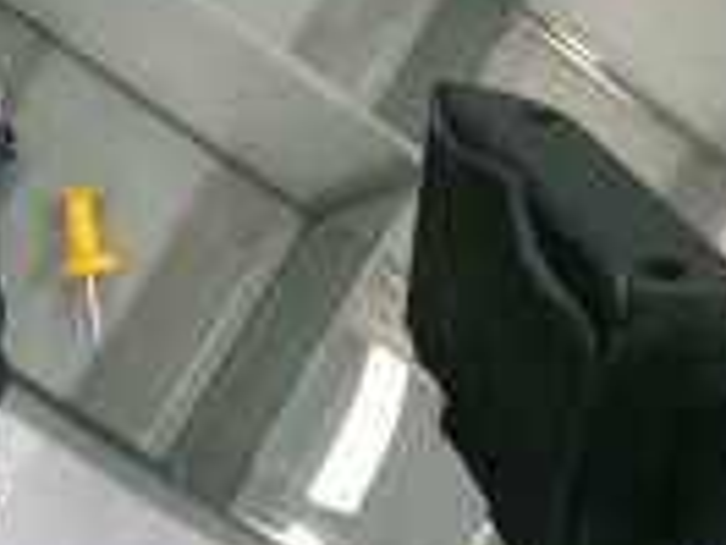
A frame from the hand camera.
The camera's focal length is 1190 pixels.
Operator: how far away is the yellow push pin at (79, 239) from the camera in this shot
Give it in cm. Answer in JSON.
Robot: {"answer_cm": 16.6}
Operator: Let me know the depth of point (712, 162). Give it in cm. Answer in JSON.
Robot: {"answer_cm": 21.3}
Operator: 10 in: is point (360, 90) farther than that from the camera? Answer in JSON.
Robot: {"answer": false}
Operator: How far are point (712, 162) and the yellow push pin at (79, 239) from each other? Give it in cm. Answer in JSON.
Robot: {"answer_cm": 10.9}
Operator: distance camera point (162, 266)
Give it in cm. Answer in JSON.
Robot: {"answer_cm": 17.5}
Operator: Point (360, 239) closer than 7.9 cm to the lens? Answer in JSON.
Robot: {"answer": false}
